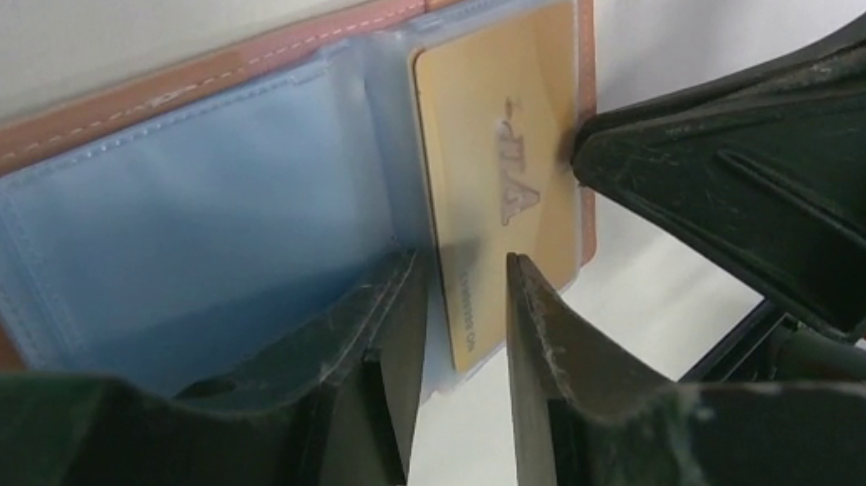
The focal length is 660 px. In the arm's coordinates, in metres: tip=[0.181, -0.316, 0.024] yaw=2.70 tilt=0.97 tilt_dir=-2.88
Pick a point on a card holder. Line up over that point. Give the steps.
Card holder: at (154, 253)
Where the gripper would land: (446, 252)
Error right in the image ≈ -0.062 m
Error up in the image ≈ 0.018 m
Image right, in the arm's axes = (cos(yaw), sin(yaw)) = (cos(2.70), sin(2.70)) = (-0.904, 0.427)
Image up, in the arm's axes = (-sin(yaw), cos(yaw)) = (-0.427, -0.904)
Move = error right · image right + error up · image up = -0.062 · (-0.904, 0.427) + 0.018 · (-0.427, -0.904) = (0.048, -0.043) m
Target = tip + move = (0.181, -0.316) + (0.048, -0.043) = (0.229, -0.359) m
Length of the move = √(0.048² + (-0.043)²) = 0.064 m
Lined up before the move (within 0.02 m)? 0.064 ≥ 0.02, so no
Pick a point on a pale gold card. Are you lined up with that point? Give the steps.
Pale gold card: at (497, 89)
Where the gripper would land: (446, 252)
Error right in the image ≈ 0.016 m
Error up in the image ≈ 0.036 m
Image right, in the arm's axes = (cos(yaw), sin(yaw)) = (cos(2.70), sin(2.70)) = (-0.904, 0.427)
Image up, in the arm's axes = (-sin(yaw), cos(yaw)) = (-0.427, -0.904)
Move = error right · image right + error up · image up = 0.016 · (-0.904, 0.427) + 0.036 · (-0.427, -0.904) = (-0.030, -0.026) m
Target = tip + move = (0.181, -0.316) + (-0.030, -0.026) = (0.151, -0.342) m
Length of the move = √((-0.030)² + (-0.026)²) = 0.040 m
Lined up (within 0.02 m)? 0.040 ≥ 0.02, so no
